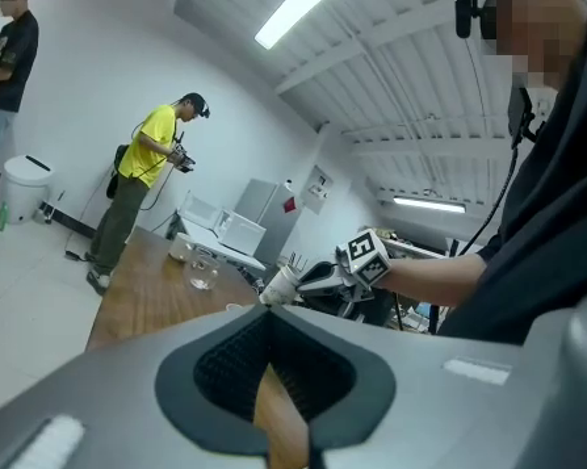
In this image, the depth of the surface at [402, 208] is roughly 4.01 m.
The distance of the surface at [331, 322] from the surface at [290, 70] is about 2.84 m.
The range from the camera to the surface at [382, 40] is 1.08 m.
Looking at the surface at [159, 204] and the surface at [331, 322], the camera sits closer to the surface at [331, 322].
